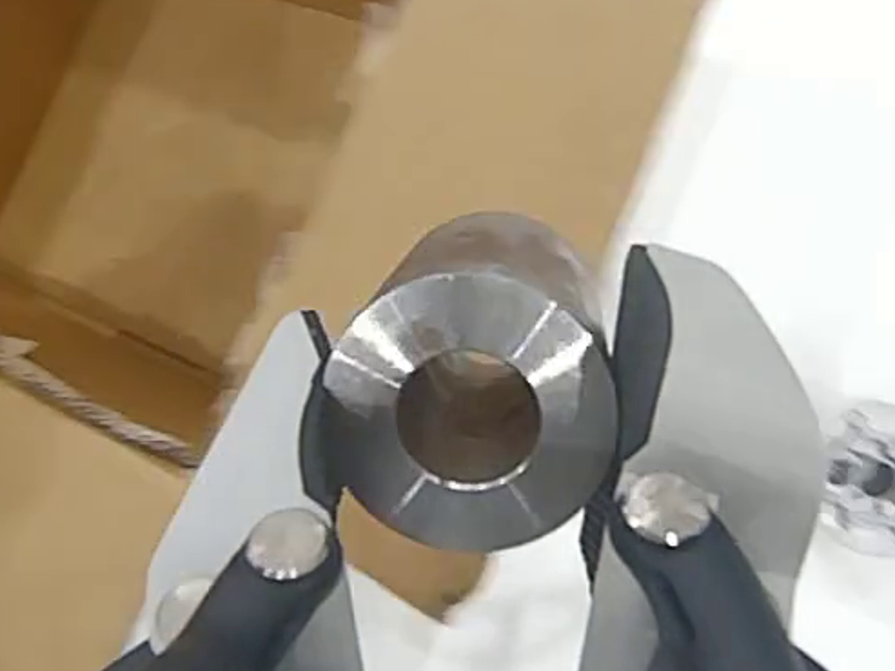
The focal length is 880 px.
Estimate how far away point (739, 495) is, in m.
0.085
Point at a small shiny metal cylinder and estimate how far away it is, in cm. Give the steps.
Position in the image: (476, 390)
Edges: (335, 417), (605, 354)
Size in the image = sqrt((605 - 335)**2 + (417 - 354)**2) = 277 px
True size ~ 3.4 cm
Distance = focal length * true size / size in the image = 880 * 3.4 / 277 = 10.8 cm
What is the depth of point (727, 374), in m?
0.093
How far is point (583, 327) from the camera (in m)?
0.102
